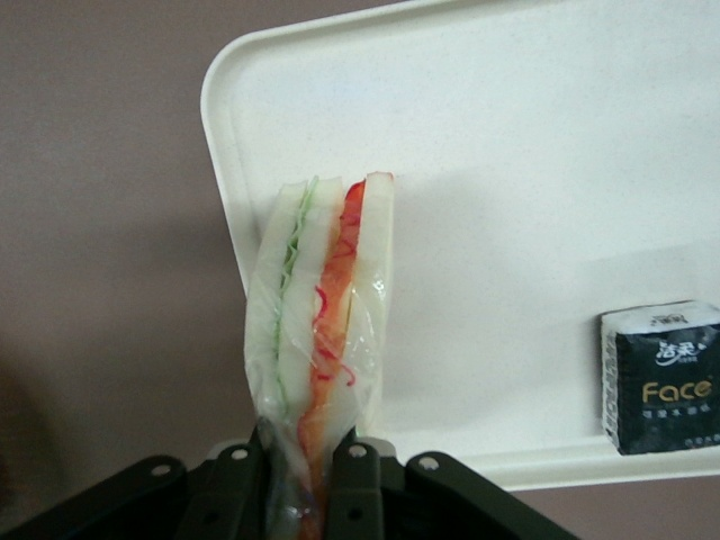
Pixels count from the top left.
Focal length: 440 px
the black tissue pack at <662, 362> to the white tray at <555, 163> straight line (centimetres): 11
